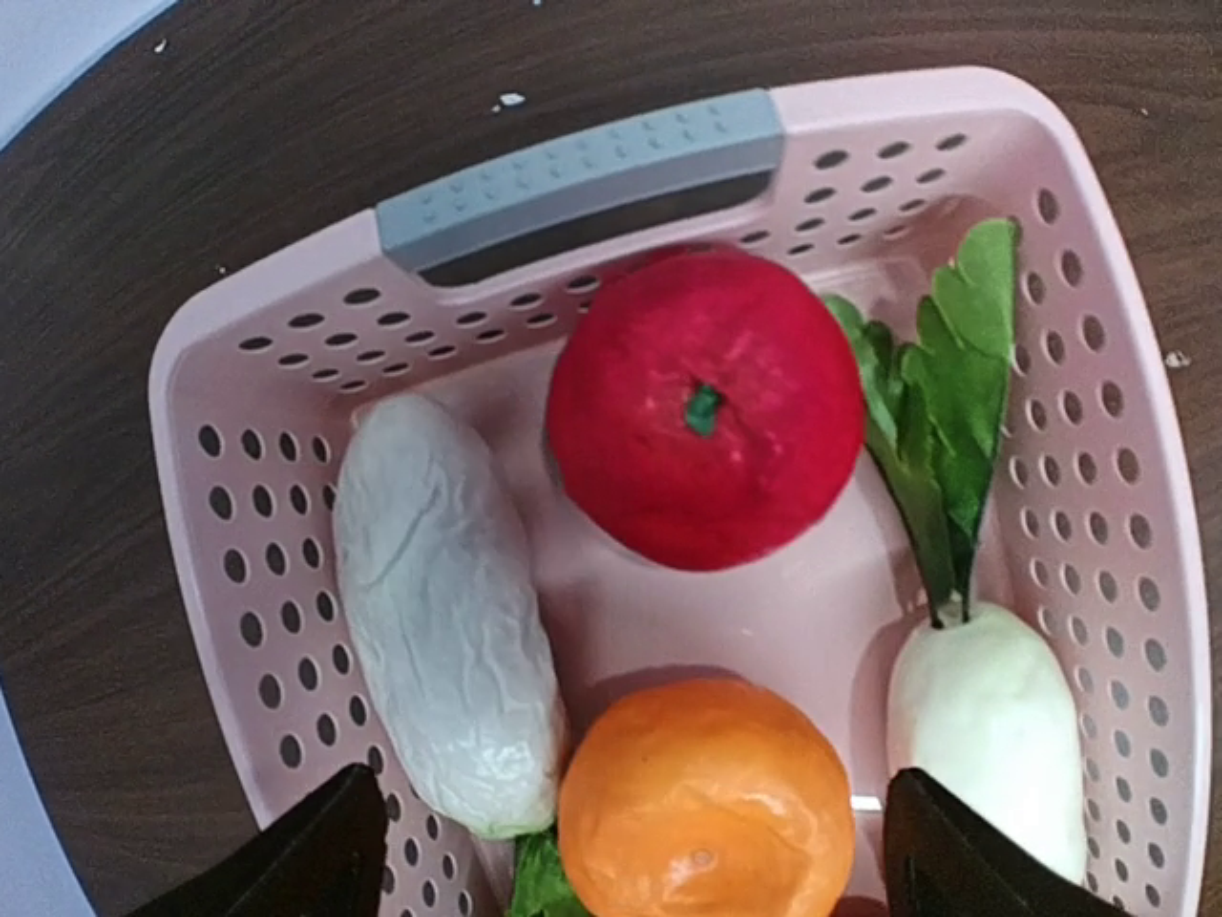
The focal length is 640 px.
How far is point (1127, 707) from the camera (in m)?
0.120
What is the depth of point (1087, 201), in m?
0.099
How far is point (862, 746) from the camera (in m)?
0.179
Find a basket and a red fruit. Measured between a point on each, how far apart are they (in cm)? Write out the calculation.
Basket: pixel (447, 291), depth ≈ 13.6 cm
Red fruit: pixel (707, 405), depth ≈ 11.9 cm
Offset in the image plane ≈ 6.2 cm
Depth offset = 13.6 − 11.9 = 1.7 cm
Distance = √(offset in the image plane² + depth offset²) = √(6.2² + 1.7²) = 6.4 cm
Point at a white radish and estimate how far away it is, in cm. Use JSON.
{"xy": [440, 597], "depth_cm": 14.4}
